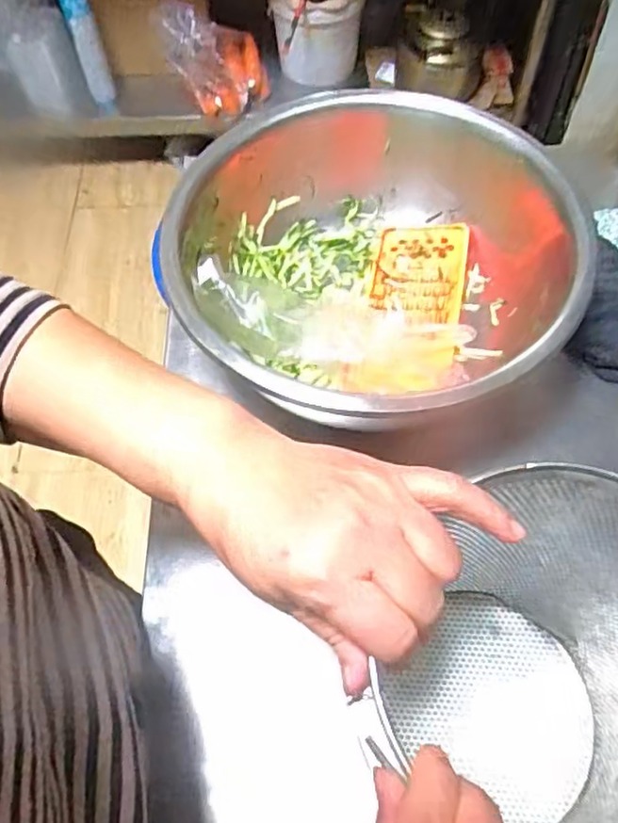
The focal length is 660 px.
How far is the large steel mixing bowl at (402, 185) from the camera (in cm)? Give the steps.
Edges: (151, 253), (597, 253)
Real span ≈ 38.3 cm
Span in the image = 597 - 151 = 446 px
Distance = focal length * real span / span in the image = 660 * 38.3 / 446 = 56.7 cm
